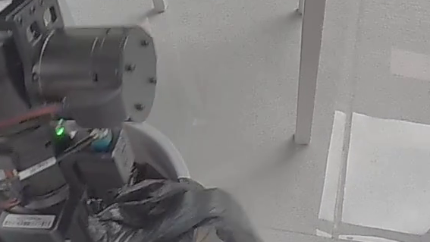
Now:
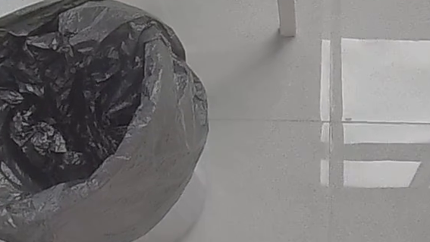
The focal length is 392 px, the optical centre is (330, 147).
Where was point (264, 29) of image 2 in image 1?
[279, 131]
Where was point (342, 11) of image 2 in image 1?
[354, 117]
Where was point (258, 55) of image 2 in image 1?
[270, 157]
